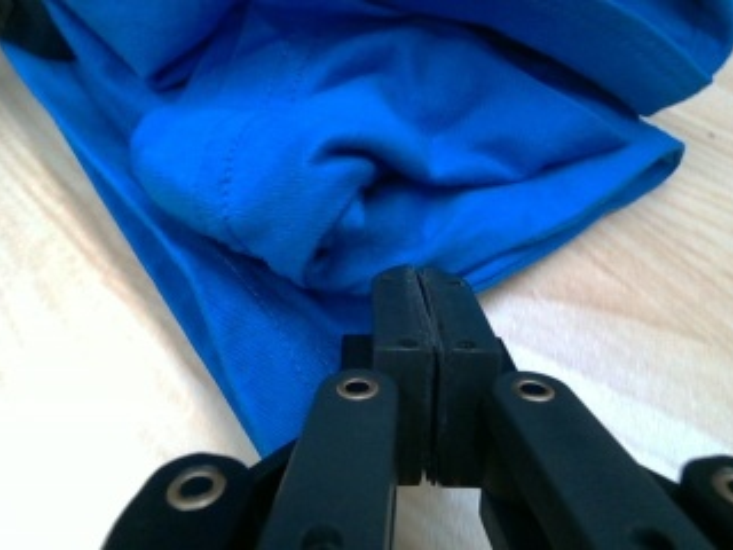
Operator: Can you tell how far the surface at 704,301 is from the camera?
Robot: Maybe 12.2cm.
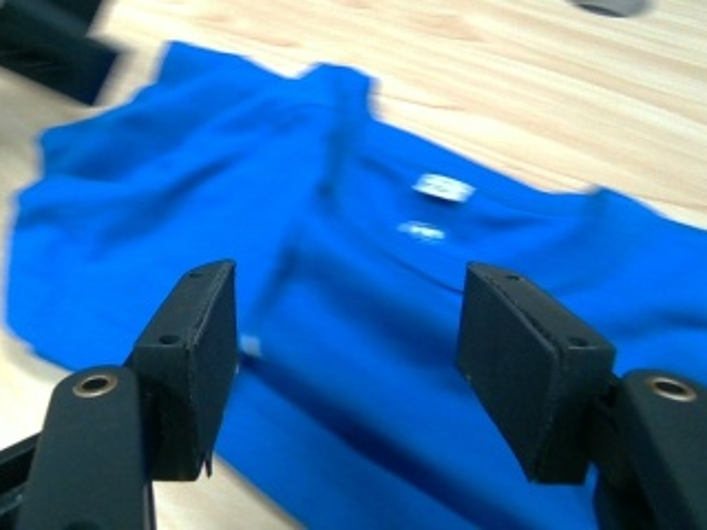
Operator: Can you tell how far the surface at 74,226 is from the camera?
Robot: Maybe 16.5cm.
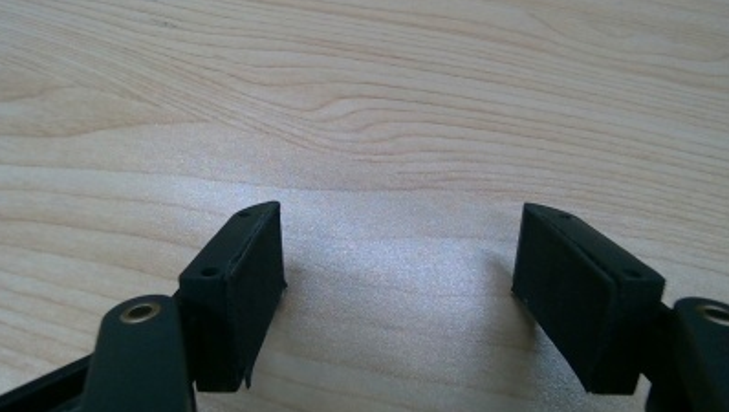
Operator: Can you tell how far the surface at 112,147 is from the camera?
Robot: Maybe 12.8cm.
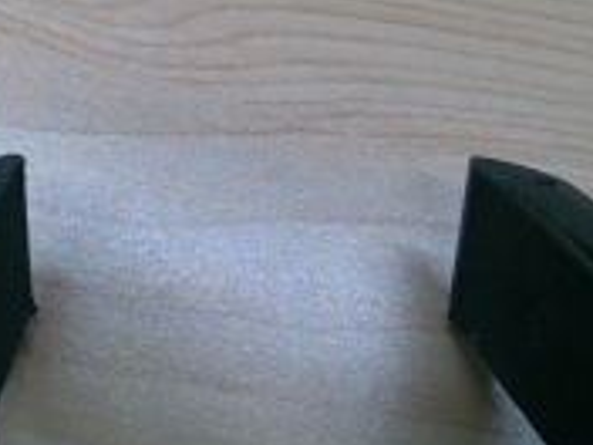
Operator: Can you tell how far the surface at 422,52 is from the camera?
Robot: Maybe 13.2cm.
